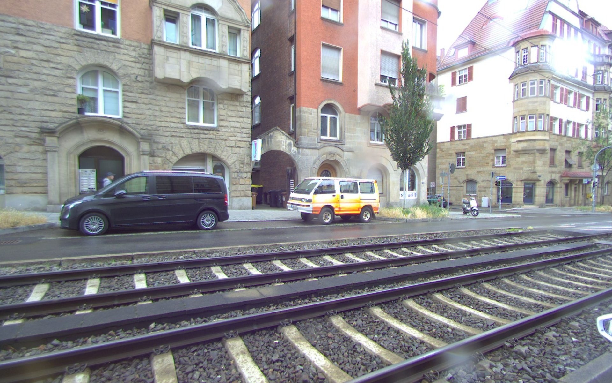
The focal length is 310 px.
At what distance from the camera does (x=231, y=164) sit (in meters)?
15.8

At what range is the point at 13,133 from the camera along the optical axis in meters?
11.6

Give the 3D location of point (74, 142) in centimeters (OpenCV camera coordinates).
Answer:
(-934, -195, 1254)

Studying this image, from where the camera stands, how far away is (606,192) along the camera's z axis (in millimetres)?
42463

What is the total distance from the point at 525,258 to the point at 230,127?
13.1 m

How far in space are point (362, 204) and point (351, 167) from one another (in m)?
5.56

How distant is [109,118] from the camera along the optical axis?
12.8 metres

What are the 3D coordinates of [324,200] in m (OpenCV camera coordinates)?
(0.67, 0.26, 13.19)

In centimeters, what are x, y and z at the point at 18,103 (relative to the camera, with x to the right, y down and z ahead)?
(-1071, -319, 1161)

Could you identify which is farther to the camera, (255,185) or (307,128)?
(255,185)

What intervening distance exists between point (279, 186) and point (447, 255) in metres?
13.7

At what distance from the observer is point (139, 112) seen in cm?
1363

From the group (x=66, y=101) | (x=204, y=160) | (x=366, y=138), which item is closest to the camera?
(x=66, y=101)

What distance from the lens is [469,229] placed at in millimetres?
11826

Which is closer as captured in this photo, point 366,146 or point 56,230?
point 56,230

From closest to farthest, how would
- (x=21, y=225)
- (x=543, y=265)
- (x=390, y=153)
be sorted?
(x=543, y=265), (x=21, y=225), (x=390, y=153)

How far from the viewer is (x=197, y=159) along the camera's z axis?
50.5ft

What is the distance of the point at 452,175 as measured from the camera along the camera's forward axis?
39217 millimetres

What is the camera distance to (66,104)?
12.3 metres

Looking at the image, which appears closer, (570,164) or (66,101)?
(66,101)

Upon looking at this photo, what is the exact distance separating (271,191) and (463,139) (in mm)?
28733

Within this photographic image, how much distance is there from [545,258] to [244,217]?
10326mm

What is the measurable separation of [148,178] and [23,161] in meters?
6.04
